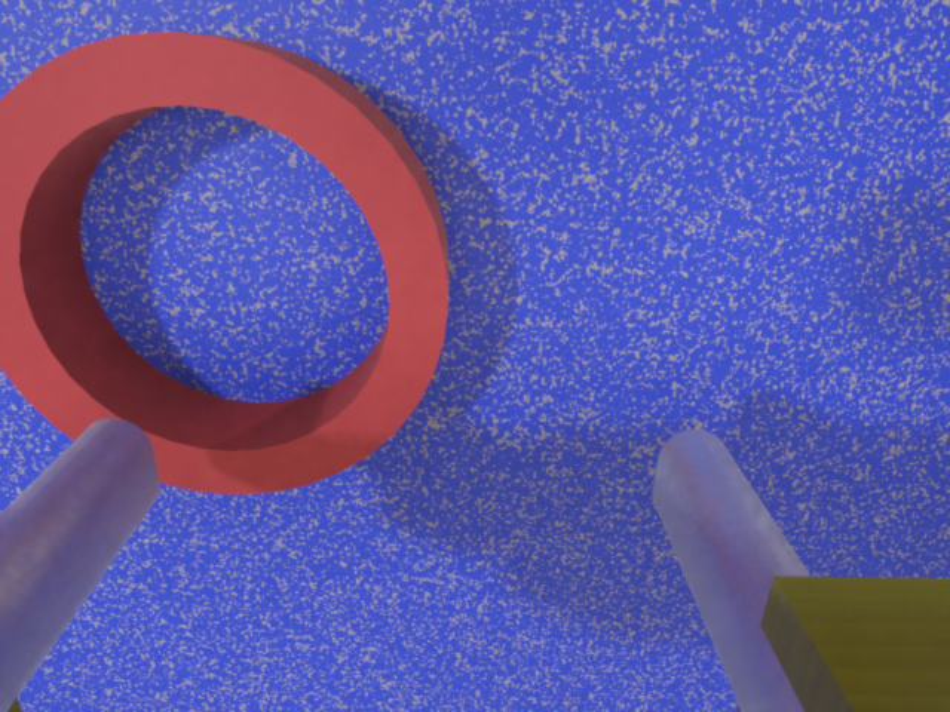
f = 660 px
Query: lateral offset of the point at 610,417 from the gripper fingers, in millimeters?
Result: 51mm right
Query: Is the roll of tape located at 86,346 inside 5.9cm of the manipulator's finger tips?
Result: no
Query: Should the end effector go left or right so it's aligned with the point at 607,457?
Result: right
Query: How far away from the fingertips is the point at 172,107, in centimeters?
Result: about 9.5cm
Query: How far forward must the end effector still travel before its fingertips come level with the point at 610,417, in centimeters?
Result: about 4.7cm
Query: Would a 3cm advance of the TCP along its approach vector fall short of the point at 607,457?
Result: yes
